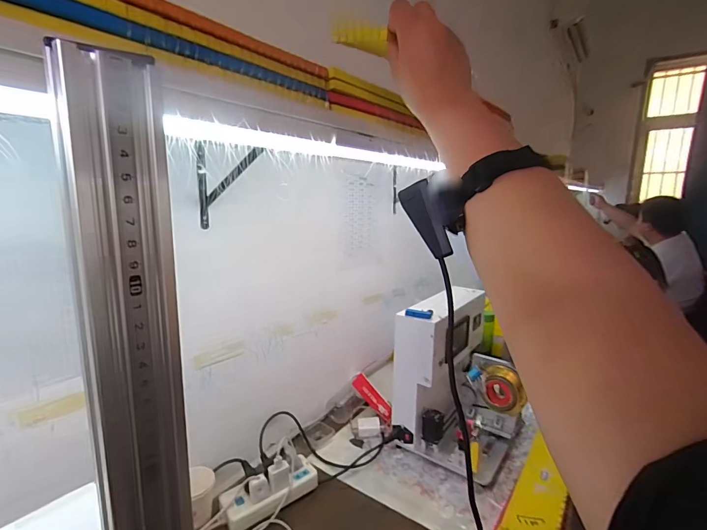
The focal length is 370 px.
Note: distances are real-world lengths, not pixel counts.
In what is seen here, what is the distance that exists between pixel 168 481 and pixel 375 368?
3.212 feet

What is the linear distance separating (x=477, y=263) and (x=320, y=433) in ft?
2.71

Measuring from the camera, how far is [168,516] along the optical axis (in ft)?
0.68

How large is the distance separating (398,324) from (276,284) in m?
0.40

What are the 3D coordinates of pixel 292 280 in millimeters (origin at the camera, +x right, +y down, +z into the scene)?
(-180, 47, 1099)

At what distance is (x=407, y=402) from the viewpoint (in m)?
0.88

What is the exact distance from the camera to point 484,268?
29.4 cm

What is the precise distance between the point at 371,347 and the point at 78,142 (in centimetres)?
108.2

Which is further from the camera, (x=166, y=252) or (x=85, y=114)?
(x=166, y=252)

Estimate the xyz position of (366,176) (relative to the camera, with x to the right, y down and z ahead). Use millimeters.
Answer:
(36, -257, 1073)

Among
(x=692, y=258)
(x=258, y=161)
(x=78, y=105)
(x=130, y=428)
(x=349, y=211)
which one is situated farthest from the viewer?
(x=692, y=258)

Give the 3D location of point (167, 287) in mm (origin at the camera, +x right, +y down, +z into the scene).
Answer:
(-95, 12, 189)

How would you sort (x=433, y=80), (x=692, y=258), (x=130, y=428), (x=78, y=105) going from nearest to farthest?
(x=78, y=105), (x=130, y=428), (x=433, y=80), (x=692, y=258)

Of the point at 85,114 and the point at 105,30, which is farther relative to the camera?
the point at 105,30

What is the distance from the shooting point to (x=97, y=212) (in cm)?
16.1

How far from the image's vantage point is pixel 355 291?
1.16 metres

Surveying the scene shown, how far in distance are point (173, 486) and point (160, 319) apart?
9.8 centimetres

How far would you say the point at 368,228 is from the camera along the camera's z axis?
110.2 cm

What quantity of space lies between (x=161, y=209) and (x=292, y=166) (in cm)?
82.2

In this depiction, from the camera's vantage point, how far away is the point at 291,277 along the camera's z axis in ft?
3.60

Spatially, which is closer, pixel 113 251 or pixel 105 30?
pixel 113 251

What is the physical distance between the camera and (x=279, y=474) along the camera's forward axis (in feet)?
2.44

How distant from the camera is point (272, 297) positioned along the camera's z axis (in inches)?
41.89
